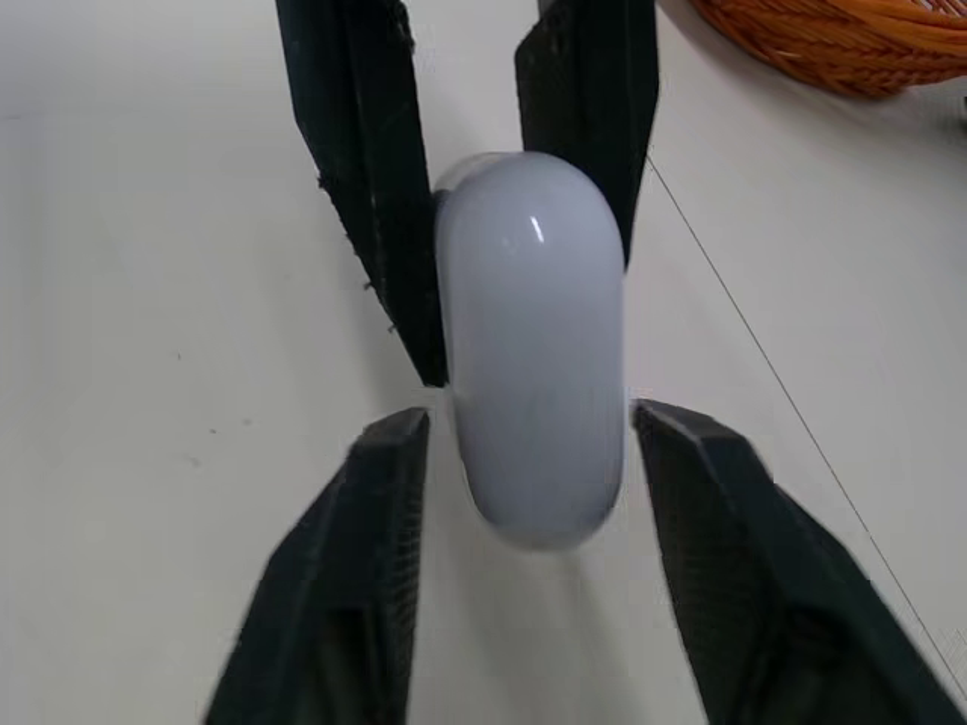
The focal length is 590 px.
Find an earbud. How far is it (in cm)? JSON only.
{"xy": [529, 240], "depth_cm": 7.0}
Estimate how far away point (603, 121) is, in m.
0.091
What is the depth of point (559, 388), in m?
0.077
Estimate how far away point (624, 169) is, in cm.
9.3
